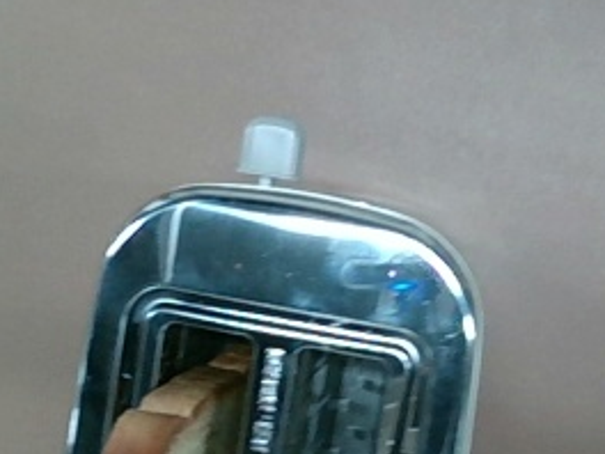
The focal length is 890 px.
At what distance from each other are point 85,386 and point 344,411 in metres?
0.100

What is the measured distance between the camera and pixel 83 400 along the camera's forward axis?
0.347 meters

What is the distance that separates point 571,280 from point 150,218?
0.263m

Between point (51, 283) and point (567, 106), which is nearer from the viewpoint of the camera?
point (567, 106)

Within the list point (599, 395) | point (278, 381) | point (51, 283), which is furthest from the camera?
point (51, 283)

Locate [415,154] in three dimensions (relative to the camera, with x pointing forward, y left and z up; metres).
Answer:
(0.509, -0.066, 0.041)

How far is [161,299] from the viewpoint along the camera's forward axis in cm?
34.3

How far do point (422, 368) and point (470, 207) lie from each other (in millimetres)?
194

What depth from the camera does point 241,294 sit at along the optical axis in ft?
1.101

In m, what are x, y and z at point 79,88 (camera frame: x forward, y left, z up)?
(0.538, 0.129, 0.080)

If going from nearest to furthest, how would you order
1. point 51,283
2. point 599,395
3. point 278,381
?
point 278,381
point 599,395
point 51,283

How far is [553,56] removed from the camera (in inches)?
19.58

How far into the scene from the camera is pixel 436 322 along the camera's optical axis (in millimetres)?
327

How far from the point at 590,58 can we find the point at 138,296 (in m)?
0.296

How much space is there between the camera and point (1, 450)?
54.6 centimetres

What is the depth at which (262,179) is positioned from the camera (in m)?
0.389

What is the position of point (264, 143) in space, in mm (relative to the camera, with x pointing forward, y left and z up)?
(389, 15, 35)

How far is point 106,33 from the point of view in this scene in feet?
1.757

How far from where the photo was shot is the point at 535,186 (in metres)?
0.499

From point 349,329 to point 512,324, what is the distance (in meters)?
0.201

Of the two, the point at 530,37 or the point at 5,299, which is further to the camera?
the point at 5,299
